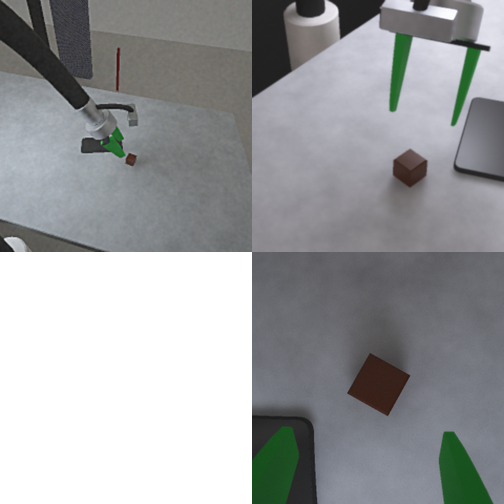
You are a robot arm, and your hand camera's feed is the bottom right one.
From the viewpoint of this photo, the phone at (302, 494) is 6.7 inches away.
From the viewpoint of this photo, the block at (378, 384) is 6.2 inches away.
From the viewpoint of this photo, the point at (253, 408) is 7.2 inches away.
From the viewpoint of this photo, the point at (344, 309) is 7.4 inches away.
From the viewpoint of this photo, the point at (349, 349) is 7.3 inches away.
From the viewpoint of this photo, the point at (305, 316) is 7.4 inches away.
